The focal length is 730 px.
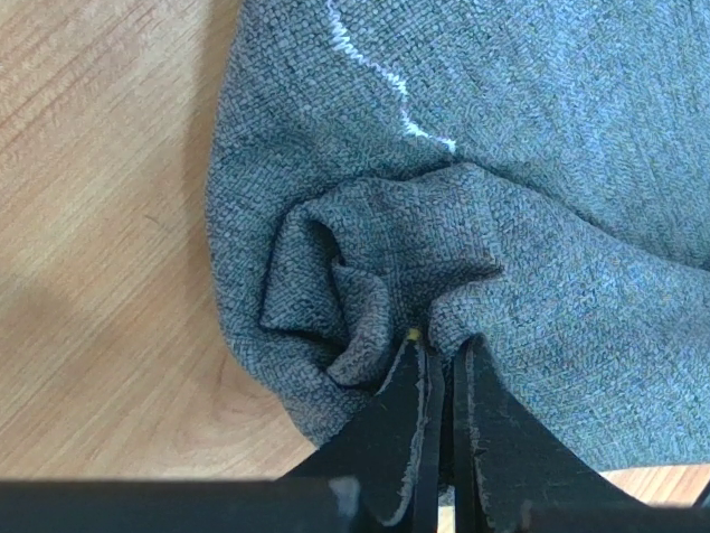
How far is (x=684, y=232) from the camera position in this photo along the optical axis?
0.663ft

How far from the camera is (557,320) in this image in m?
0.151

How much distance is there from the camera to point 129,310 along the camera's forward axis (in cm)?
13.8

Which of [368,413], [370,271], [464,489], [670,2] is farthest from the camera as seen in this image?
[670,2]

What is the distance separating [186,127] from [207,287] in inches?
1.20

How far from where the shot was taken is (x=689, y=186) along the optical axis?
7.80 inches

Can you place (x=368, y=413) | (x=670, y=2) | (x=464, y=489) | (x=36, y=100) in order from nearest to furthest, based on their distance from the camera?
(x=464, y=489), (x=368, y=413), (x=36, y=100), (x=670, y=2)

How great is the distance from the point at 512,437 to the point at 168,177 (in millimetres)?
79

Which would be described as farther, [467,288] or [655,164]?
[655,164]

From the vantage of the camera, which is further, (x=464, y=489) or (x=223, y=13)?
(x=223, y=13)

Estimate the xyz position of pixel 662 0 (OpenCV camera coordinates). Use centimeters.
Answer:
(7.8, -6.7, 17.4)

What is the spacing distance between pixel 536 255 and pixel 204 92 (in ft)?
0.237

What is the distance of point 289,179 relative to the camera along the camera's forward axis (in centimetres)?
14.0

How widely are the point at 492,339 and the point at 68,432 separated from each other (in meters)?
0.080

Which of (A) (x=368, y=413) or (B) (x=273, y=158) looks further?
(B) (x=273, y=158)

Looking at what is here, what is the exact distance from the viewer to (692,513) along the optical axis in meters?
0.031

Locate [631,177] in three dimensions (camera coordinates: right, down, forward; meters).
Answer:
(0.074, -0.024, 0.187)

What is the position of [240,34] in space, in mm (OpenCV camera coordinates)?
(-19, -40, 129)

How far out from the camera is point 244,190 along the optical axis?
0.451ft

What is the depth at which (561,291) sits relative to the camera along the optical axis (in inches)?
5.94

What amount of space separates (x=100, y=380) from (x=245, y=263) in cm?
3.3

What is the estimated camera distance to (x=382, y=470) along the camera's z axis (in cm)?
7.9

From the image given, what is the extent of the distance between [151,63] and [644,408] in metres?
0.123
